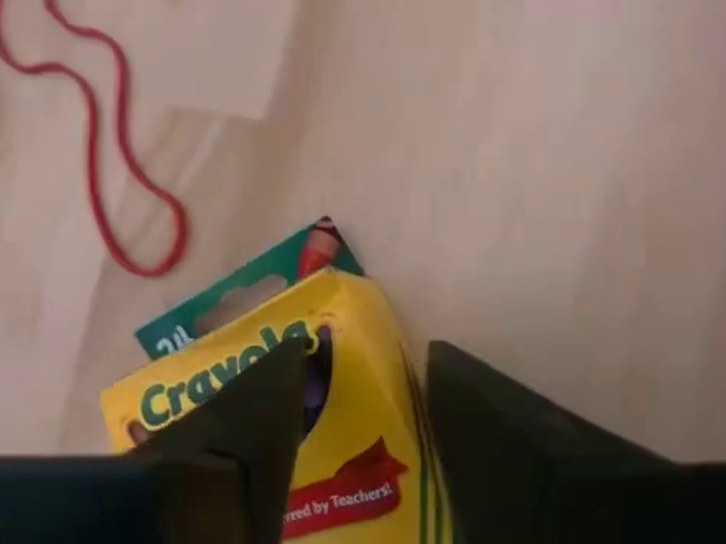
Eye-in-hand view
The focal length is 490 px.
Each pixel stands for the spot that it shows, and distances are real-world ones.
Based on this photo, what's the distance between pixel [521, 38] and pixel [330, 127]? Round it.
0.05m
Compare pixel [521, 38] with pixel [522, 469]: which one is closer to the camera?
pixel [522, 469]
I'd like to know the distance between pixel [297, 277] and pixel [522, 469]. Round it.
0.07m
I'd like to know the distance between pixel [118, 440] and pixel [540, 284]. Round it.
0.10m
